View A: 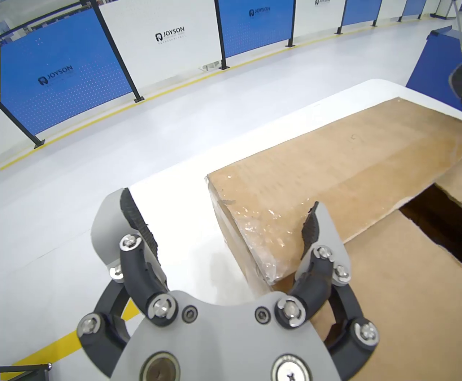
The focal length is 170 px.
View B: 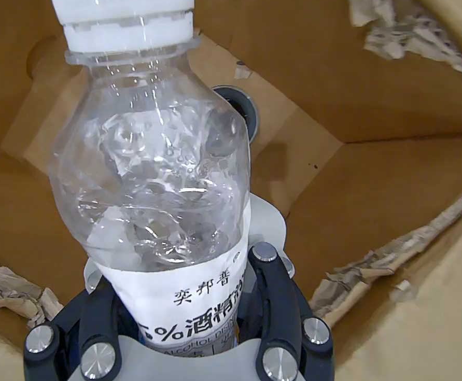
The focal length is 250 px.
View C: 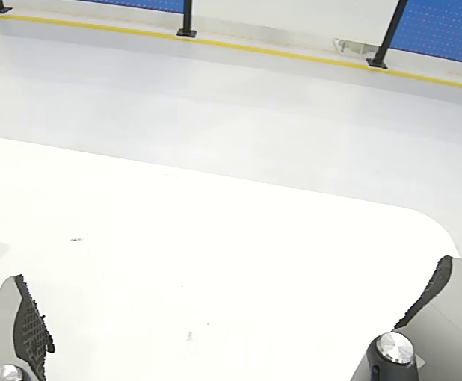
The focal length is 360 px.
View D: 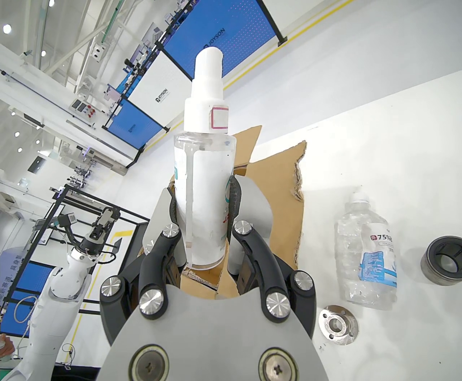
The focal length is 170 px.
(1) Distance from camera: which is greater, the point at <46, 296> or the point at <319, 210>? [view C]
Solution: the point at <319, 210>
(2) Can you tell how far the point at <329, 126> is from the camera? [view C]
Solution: 203.5 centimeters
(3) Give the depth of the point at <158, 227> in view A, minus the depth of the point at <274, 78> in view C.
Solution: -205.9 centimeters
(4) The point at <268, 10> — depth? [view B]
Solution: 15.6 centimeters
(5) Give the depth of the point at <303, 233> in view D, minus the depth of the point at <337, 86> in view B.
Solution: 17.7 centimeters
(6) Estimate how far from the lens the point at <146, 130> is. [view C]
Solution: 174.4 centimeters
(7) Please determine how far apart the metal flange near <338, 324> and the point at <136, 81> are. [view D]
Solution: 400.6 centimeters
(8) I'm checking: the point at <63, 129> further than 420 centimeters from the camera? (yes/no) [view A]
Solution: no
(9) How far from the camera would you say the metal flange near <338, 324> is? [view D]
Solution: 25.4 centimeters
